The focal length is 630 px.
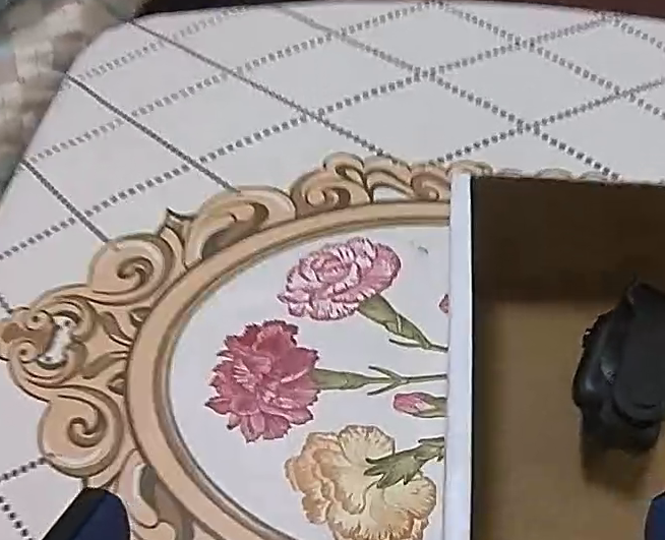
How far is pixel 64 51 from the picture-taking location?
15.39 inches

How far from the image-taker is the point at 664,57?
11.80 inches

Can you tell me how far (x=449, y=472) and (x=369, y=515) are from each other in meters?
0.07

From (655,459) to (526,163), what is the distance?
0.463ft

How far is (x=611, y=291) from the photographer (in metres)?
0.22

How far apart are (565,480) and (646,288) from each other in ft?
0.23

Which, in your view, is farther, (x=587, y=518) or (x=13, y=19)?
(x=13, y=19)

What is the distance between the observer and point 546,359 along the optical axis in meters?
0.22

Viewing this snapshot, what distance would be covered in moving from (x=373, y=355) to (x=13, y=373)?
157 mm

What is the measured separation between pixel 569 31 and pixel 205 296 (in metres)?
0.24

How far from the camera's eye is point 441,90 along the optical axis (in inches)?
11.79

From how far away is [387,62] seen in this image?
0.32 m

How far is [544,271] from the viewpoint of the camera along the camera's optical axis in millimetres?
216

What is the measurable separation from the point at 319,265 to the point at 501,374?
3.35 inches

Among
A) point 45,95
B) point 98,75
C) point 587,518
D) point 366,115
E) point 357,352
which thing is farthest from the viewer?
point 45,95

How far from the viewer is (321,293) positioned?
0.811 ft

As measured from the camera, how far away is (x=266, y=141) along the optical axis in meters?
0.29

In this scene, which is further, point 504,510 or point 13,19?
point 13,19

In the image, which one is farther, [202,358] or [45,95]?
[45,95]

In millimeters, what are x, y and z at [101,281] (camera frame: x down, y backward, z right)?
(4, -265, -103)

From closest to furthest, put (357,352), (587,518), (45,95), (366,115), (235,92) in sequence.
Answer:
1. (587,518)
2. (357,352)
3. (366,115)
4. (235,92)
5. (45,95)

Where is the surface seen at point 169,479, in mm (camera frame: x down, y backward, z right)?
(75, -214, -61)

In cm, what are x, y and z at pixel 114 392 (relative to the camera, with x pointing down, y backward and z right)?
(4.7, -23.5, -8.8)
